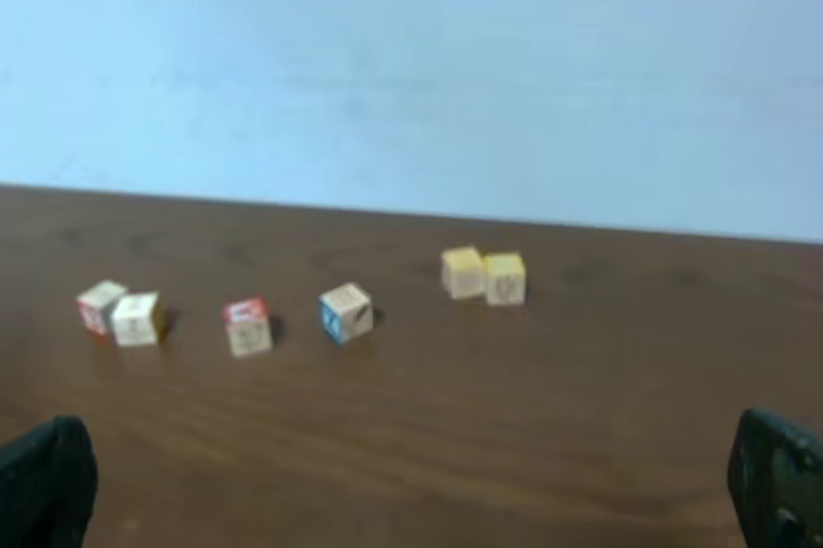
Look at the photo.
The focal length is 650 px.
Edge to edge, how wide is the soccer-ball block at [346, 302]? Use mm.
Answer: Just about 41 mm.
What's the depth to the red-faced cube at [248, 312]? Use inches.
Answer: I'd estimate 19.2 in.
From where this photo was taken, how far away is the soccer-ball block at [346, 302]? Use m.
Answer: I'd estimate 0.492 m.
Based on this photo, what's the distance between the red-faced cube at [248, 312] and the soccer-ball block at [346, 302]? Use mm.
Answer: Looks like 74 mm.
